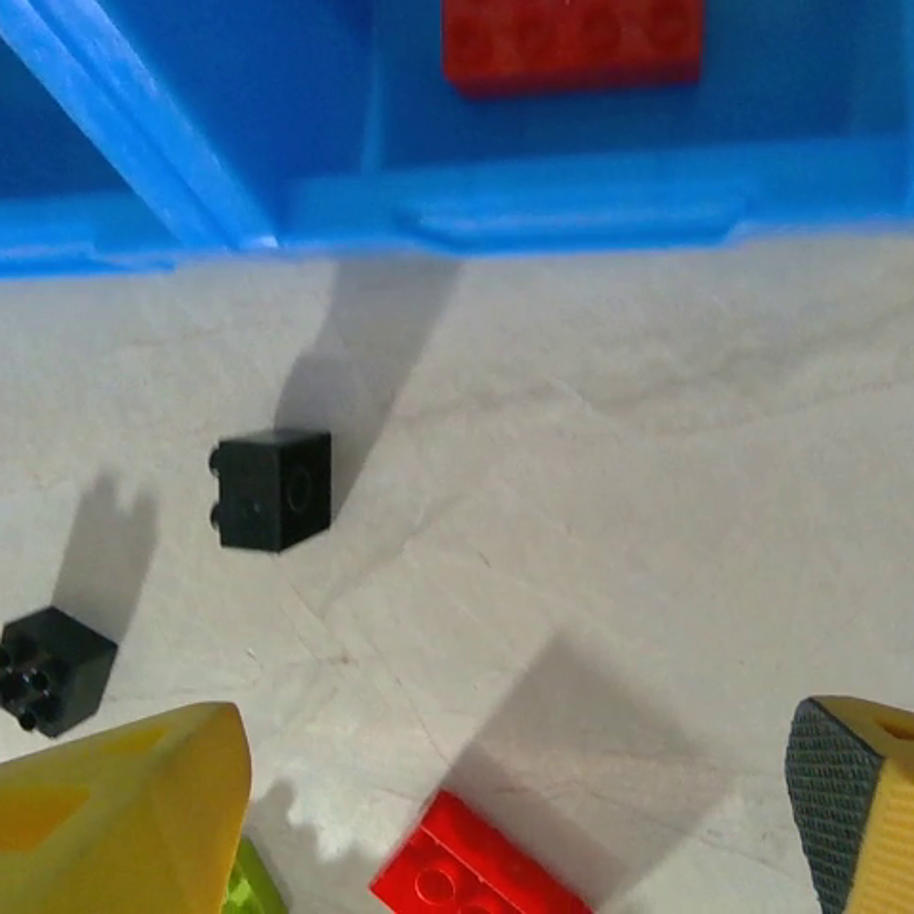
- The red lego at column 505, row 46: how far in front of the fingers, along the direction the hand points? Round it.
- The axial distance from the jaws to the red lego at column 505, row 46 is 14 centimeters.
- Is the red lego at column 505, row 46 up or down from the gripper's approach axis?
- In the gripper frame, pointing straight at the red lego at column 505, row 46 requires the gripper to move up.
